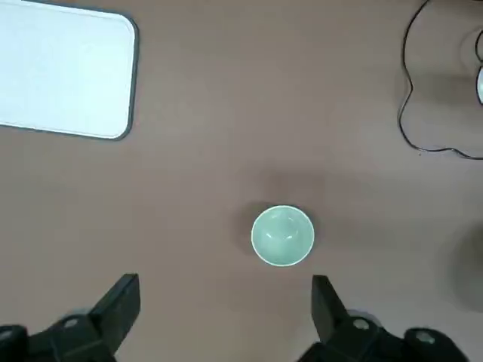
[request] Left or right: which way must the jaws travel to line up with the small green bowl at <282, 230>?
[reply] Right
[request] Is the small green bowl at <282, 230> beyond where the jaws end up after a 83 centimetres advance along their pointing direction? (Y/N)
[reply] N
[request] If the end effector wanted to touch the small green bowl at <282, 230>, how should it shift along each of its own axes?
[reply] 8.1 centimetres right; 9.6 centimetres down; 43.1 centimetres forward
